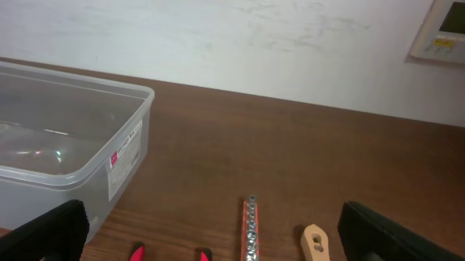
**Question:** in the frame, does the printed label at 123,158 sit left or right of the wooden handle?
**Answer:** left

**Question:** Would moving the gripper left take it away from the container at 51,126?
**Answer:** no

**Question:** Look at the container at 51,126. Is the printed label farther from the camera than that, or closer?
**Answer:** closer

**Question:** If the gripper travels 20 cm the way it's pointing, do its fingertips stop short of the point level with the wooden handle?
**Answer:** no

